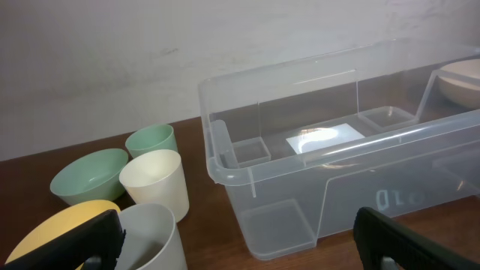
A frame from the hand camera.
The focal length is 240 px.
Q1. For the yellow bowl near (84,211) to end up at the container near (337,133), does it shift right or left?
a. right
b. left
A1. a

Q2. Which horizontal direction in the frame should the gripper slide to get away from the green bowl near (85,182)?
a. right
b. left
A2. a

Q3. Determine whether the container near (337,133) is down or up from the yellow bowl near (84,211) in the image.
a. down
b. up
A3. b

